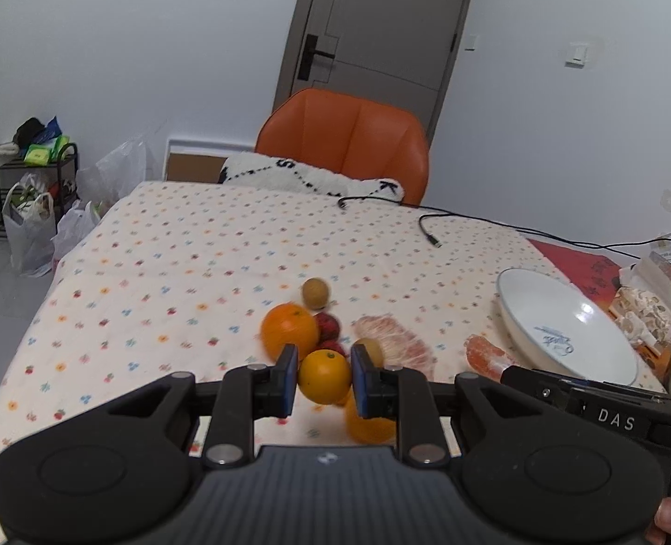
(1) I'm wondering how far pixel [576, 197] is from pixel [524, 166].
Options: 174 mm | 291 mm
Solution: 291 mm
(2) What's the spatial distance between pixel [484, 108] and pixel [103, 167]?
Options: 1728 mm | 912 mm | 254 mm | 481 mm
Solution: 1728 mm
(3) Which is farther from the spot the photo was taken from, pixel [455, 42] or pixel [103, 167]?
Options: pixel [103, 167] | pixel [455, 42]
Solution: pixel [455, 42]
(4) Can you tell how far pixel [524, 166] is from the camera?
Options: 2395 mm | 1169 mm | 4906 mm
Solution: 1169 mm
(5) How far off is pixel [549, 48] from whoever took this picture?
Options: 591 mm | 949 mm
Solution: 949 mm
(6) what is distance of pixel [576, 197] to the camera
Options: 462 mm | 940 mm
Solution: 940 mm
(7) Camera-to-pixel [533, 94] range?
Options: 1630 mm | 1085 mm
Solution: 1085 mm
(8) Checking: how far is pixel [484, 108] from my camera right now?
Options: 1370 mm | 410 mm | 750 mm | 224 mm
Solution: 1370 mm
